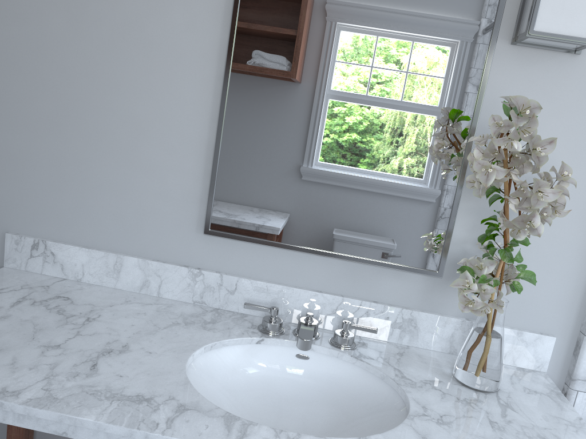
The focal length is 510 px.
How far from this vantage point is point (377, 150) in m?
1.38

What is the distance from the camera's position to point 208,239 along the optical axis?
1.51 m

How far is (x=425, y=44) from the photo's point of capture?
1321 millimetres

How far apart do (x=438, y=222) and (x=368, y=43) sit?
0.52 m

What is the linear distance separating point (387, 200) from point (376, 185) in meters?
0.05

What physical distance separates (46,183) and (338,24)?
0.98m

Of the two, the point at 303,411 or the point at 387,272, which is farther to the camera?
the point at 387,272

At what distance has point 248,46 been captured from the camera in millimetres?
1370

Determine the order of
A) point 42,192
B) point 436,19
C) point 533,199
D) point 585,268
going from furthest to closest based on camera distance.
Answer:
point 42,192
point 585,268
point 436,19
point 533,199

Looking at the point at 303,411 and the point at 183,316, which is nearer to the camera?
the point at 303,411

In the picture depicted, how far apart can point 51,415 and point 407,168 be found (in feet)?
3.32

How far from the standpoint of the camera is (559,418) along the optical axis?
1.21 meters

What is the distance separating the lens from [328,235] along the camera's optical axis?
1442mm

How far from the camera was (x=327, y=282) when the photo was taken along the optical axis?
149 centimetres

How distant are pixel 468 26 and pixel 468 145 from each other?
30 cm

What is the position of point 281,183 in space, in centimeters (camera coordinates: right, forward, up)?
(-3, 143, 10)

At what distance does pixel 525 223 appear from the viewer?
1.16 metres

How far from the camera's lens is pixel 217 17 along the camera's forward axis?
4.56ft

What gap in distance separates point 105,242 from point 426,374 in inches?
39.5

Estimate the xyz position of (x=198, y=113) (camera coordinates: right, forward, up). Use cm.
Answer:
(-27, 144, 30)

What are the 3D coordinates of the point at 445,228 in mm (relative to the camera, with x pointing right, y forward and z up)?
(422, 1403, -26)

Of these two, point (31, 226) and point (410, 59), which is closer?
point (410, 59)

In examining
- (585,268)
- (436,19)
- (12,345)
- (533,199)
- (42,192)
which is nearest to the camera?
(533,199)
